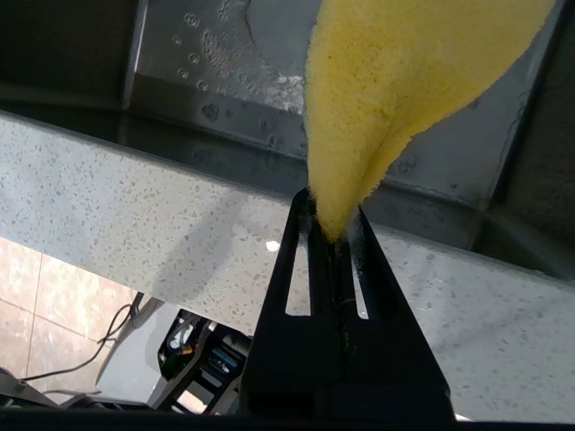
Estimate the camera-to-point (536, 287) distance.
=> The depth is 225mm.
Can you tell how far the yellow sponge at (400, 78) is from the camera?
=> About 91mm from the camera.
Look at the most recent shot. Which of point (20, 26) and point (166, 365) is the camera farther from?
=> Probably point (166, 365).
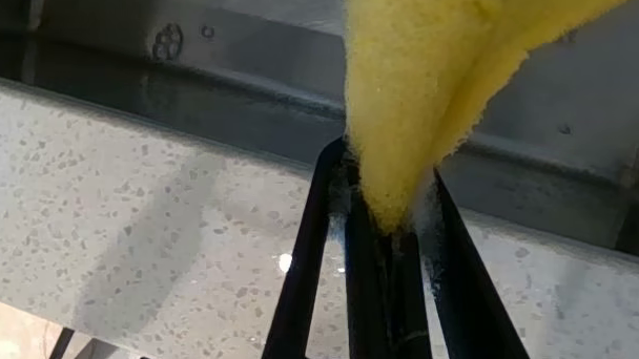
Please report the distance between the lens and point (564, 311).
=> It's about 255mm away.
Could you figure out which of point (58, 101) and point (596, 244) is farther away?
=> Point (58, 101) is the farther one.
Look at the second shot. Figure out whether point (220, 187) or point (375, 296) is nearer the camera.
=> It looks like point (375, 296) is nearer.
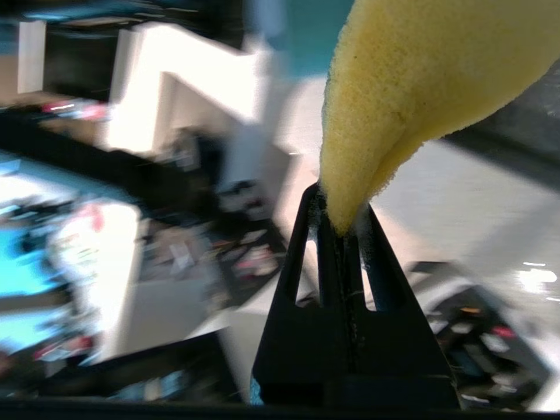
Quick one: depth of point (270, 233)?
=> Maybe 665mm.
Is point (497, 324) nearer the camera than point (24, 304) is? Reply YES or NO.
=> YES
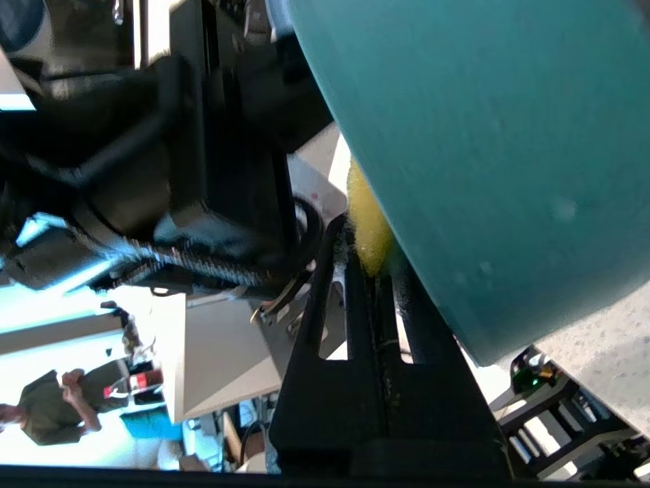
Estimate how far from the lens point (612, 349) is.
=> Somewhere near 273mm.
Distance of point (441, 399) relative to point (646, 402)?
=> Just about 262mm.
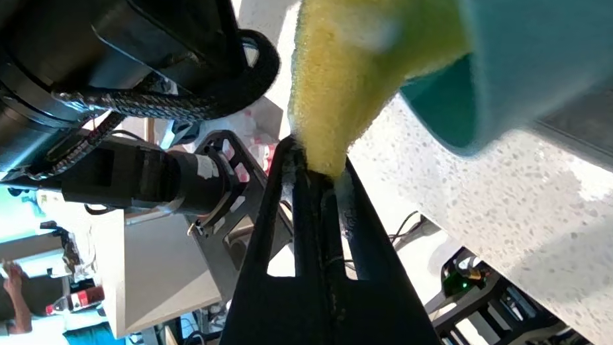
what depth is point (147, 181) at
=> I'd estimate 503mm.
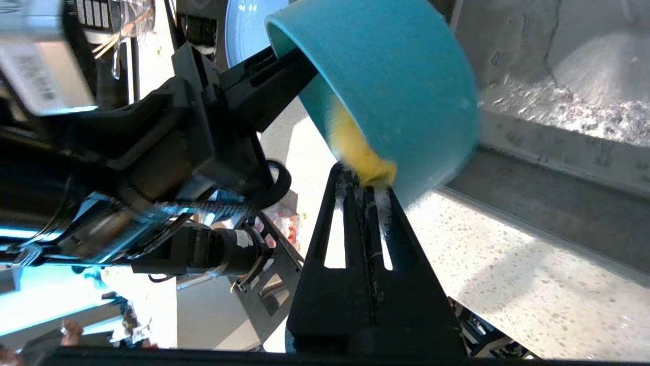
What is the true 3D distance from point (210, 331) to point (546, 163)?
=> That's roughly 1930mm.
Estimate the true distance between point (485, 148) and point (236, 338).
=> They're about 1897mm apart.
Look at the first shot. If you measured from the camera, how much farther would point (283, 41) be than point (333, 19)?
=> 361mm farther.
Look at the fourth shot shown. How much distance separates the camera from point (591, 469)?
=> That's 981mm.
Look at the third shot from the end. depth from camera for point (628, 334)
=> Somewhere near 263mm.
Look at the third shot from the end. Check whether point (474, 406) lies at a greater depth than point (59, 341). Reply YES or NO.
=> NO
